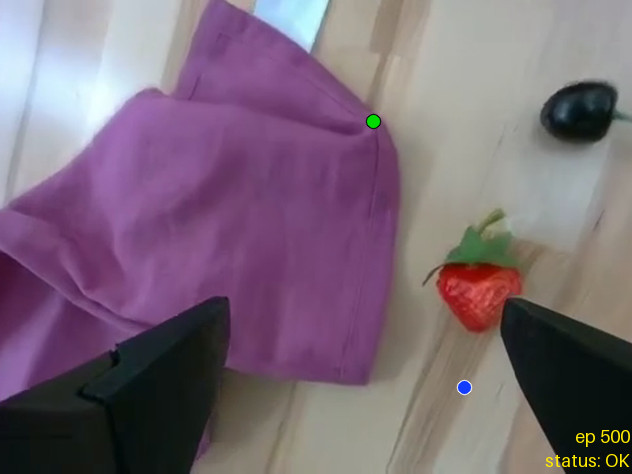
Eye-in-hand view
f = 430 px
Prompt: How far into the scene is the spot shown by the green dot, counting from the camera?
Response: Looks like 198 millimeters.

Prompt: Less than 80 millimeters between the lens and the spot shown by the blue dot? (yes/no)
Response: No.

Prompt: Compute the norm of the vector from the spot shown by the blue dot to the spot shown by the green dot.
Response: 133 millimeters or so.

